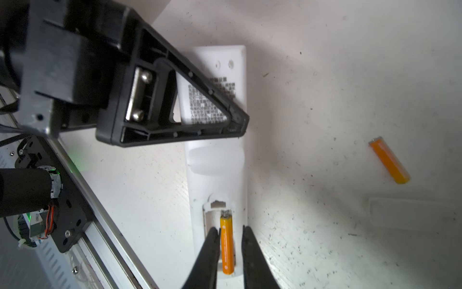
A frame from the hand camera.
Operator: Using screen coordinates where y increases downward, is the dy needed to move a cursor from the battery at pixel (227, 245) to the remote at pixel (217, 165) negative or positive?
(A) positive (B) negative
Robot: (B) negative
Operator: Treating the image as a 2D array with row 0 at the bottom, is the battery at pixel (227, 245) in a lower-numbered row than the remote at pixel (217, 165)?
(A) no (B) yes
Robot: (B) yes
